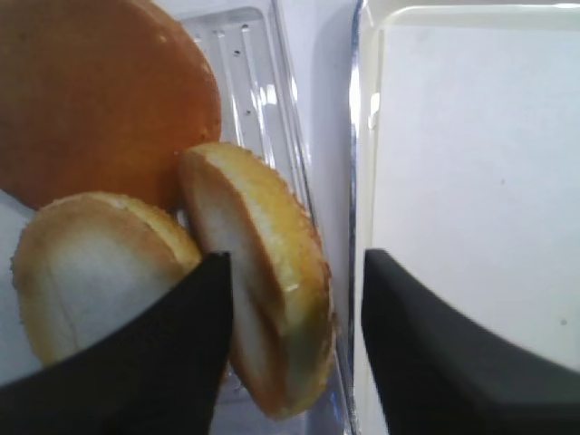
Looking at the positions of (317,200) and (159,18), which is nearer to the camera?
(159,18)

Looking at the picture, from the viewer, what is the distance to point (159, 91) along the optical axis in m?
0.165

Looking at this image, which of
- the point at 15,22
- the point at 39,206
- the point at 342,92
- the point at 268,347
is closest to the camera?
the point at 268,347

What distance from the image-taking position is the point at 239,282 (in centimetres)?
13.2

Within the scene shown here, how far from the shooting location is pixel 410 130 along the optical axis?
0.650ft

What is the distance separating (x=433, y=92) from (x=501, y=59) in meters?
0.032

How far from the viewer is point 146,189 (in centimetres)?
17.5

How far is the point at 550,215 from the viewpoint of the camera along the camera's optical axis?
19.4cm

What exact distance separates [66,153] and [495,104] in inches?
7.03

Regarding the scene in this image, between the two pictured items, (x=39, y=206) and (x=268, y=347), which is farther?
(x=39, y=206)

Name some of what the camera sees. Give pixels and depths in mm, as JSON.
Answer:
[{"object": "bun box", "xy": [246, 53], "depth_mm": 205}]

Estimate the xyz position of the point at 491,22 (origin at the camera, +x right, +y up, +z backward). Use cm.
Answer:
(8.7, 7.6, -19.5)

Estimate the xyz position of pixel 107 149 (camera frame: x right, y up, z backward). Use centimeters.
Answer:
(-7.0, 1.8, -17.1)

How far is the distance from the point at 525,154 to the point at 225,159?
0.138 meters

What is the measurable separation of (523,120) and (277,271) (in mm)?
142

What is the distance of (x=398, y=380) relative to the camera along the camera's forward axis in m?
0.088

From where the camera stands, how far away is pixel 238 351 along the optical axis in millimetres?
147

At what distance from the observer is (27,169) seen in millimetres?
174
